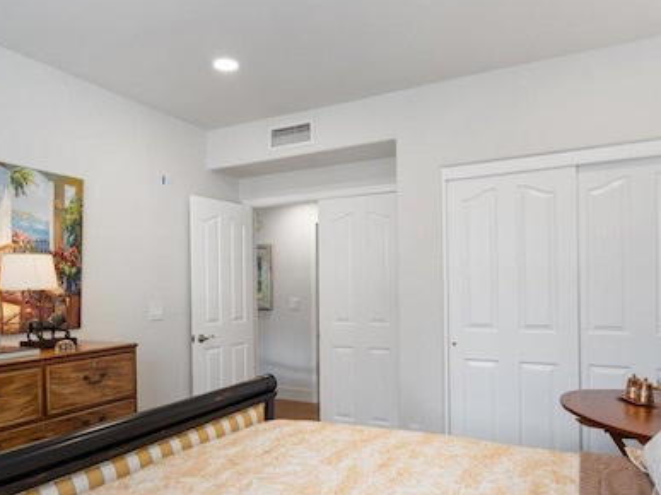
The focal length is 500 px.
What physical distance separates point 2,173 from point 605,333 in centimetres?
353

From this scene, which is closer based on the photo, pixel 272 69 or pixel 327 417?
pixel 272 69

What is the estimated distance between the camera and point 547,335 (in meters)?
3.07

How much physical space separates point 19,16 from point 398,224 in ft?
8.00

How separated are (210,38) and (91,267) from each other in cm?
157

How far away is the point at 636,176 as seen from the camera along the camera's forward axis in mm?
2970

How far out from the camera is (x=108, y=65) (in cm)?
298

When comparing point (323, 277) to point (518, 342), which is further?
point (323, 277)

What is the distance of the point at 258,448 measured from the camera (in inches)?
62.1

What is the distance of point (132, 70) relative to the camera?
306 cm

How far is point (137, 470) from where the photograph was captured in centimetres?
143

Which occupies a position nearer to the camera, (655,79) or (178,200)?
(655,79)

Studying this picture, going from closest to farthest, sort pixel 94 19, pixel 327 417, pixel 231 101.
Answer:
pixel 94 19 → pixel 231 101 → pixel 327 417

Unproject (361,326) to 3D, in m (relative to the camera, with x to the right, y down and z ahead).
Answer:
(0.25, 0.69, 4.20)

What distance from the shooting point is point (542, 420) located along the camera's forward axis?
303 centimetres

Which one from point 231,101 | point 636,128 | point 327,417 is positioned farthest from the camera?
point 327,417

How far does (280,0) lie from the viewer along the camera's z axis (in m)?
2.40

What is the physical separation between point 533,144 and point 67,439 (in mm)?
2947

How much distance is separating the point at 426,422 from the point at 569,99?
220 cm

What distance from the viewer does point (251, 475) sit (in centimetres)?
133

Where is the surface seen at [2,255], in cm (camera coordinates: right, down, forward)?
(-176, 5, 257)

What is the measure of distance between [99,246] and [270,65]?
1578 mm

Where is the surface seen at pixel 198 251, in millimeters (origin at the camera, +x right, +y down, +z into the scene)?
(-1064, 46, 3938)
